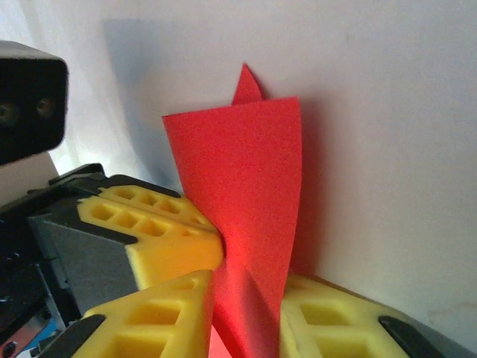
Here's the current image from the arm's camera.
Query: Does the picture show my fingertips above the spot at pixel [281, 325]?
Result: yes
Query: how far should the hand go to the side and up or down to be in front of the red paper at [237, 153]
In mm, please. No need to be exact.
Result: left by 1, then up by 38
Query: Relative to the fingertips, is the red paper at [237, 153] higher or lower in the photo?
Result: higher
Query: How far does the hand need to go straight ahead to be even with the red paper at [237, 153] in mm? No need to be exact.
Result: 17
